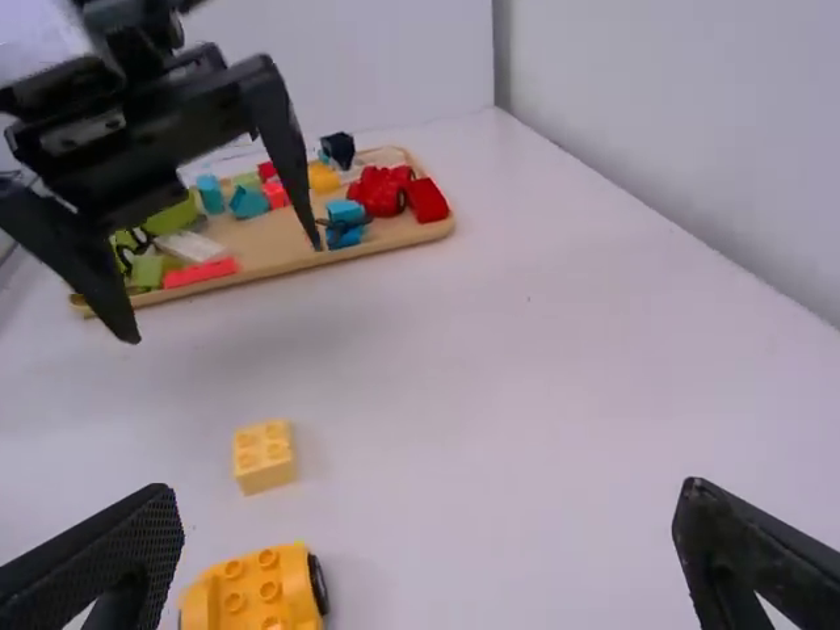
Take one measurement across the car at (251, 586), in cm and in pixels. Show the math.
Physical size ≈ 5.9 cm
Edges: (189, 586), (323, 586)
Size in pixels = 323 - 189 = 134 px
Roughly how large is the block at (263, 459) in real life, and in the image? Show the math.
Physical size ≈ 4.0 cm
Edges: (259, 423), (268, 489)
Size in pixels = sqrt((268 - 259)^2 + (489 - 423)^2) = 67 px
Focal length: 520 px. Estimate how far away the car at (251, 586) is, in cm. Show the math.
Distance from the camera = focal length * physical size / size in pixels = 520 * 5.9 / 134 = 22.9 cm
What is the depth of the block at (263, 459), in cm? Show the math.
Distance from the camera = focal length * physical size / size in pixels = 520 * 4.0 / 67 = 31.0 cm
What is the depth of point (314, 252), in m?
0.511
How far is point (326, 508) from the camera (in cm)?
28.7
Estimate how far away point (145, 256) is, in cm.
48.3
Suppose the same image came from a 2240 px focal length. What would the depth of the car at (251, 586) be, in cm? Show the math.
Distance from the camera = focal length * physical size / size in pixels = 2240 * 5.9 / 134 = 98.6 cm
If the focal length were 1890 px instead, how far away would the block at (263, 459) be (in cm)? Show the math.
Distance from the camera = focal length * physical size / size in pixels = 1890 * 4.0 / 67 = 112.8 cm
